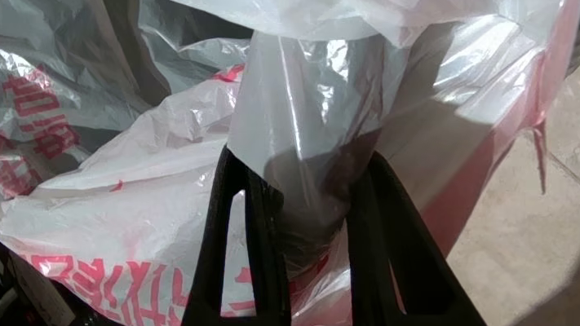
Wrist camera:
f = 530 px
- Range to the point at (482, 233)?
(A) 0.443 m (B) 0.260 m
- A
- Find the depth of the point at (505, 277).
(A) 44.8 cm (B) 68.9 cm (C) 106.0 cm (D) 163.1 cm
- A
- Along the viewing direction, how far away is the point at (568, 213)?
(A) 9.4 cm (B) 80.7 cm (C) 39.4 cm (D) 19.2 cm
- C
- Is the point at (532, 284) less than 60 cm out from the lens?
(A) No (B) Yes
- B
